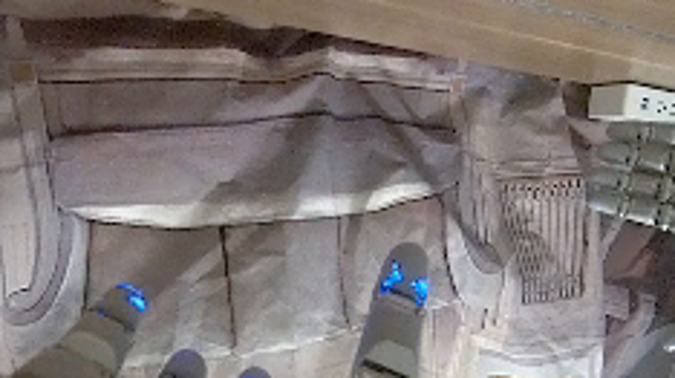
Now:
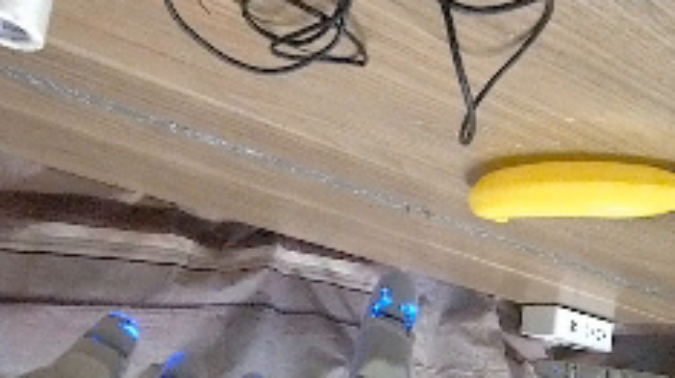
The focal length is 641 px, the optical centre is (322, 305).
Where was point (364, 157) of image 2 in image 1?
out of view
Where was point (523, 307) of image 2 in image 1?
[591, 88]
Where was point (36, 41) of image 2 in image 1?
out of view
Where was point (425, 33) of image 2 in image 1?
out of view
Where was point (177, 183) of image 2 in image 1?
out of view
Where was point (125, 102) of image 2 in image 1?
out of view
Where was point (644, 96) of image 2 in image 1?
out of view
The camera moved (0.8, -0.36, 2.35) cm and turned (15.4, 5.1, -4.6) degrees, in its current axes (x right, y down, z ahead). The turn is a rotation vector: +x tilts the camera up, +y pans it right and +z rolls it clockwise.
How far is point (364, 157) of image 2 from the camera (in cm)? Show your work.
Same point in image 1: out of view, so can't triangulate
Depth by eye ≈ 50.4 cm
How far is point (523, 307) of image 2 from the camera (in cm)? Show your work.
Same point in image 1: (591, 88)
Lens distortion: small, but non-square pixels can throw off triangulation
Depth by eye ≈ 106.4 cm
